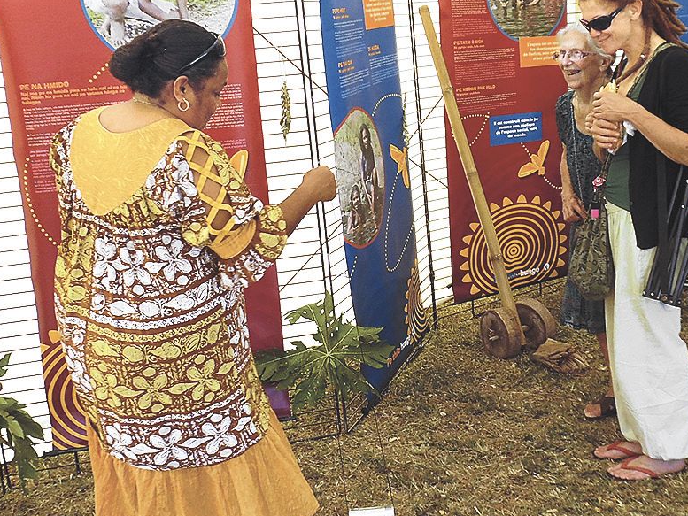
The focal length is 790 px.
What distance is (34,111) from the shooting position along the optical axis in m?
3.19

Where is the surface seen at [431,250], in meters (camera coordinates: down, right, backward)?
(-0.05, 0.53, -4.74)

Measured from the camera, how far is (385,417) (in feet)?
12.7

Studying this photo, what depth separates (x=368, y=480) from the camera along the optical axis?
3.39m

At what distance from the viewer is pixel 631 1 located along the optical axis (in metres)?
2.64

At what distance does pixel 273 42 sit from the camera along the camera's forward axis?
3.54m

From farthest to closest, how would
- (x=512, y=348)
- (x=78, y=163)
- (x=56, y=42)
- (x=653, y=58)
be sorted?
(x=512, y=348)
(x=56, y=42)
(x=653, y=58)
(x=78, y=163)

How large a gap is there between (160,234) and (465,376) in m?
2.46

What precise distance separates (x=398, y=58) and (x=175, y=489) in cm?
262

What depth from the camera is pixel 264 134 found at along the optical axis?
3.52 metres

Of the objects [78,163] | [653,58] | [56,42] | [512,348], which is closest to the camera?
[78,163]

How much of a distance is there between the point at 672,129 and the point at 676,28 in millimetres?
468

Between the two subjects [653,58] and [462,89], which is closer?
[653,58]

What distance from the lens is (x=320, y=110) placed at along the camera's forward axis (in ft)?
11.8

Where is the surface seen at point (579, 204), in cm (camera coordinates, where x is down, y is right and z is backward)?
(-26, 115, -379)

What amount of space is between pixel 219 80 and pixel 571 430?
2.34m

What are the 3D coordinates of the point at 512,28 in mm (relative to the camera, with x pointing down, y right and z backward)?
(-1365, 1003, -4601)

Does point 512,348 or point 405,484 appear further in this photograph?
point 512,348

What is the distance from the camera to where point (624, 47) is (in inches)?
106

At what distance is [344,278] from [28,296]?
1348 millimetres

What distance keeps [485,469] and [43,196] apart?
2139mm

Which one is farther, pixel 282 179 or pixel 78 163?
pixel 282 179

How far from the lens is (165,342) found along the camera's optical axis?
2276 millimetres
